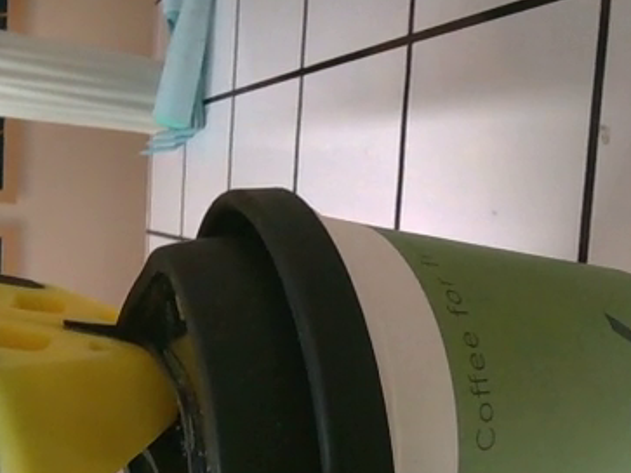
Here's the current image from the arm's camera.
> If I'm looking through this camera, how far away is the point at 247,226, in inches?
4.7 in.
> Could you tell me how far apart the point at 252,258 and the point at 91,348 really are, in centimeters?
4.5 cm.
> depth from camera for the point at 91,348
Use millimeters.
137 mm.
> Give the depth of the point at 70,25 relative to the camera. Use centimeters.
67.8 cm.
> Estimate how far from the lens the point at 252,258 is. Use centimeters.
11.3 cm.
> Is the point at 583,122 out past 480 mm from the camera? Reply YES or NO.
NO.
